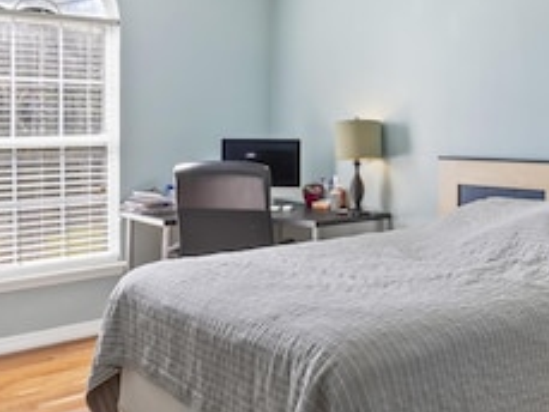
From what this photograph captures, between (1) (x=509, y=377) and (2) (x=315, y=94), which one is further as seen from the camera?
(2) (x=315, y=94)

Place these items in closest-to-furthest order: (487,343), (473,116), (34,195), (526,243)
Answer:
(487,343) < (526,243) < (473,116) < (34,195)

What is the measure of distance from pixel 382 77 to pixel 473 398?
108 inches

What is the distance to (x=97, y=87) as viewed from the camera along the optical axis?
14.8 ft

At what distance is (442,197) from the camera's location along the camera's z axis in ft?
12.6

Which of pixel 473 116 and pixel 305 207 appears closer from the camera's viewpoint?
pixel 473 116

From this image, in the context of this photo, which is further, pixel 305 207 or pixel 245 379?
pixel 305 207

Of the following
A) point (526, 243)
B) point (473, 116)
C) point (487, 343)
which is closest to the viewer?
point (487, 343)

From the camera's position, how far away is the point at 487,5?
354 cm

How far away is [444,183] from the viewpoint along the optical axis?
3817 millimetres

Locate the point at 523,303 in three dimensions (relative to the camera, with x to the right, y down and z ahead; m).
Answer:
(0.81, 0.31, 2.15)

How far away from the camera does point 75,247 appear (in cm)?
455

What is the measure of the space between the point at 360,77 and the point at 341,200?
83 centimetres

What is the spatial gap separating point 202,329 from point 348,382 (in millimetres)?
648

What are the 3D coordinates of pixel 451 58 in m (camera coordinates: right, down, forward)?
(1.05, -0.87, 3.79)

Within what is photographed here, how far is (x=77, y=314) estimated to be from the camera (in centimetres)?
451

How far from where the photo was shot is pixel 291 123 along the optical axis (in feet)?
16.6

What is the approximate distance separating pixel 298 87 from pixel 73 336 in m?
2.24

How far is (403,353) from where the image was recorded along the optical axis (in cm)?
181

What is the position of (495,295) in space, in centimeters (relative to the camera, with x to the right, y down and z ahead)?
(73, 29, 220)

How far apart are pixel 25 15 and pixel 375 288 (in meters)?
2.96

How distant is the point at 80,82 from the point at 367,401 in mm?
3358

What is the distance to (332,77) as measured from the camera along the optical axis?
15.3 ft
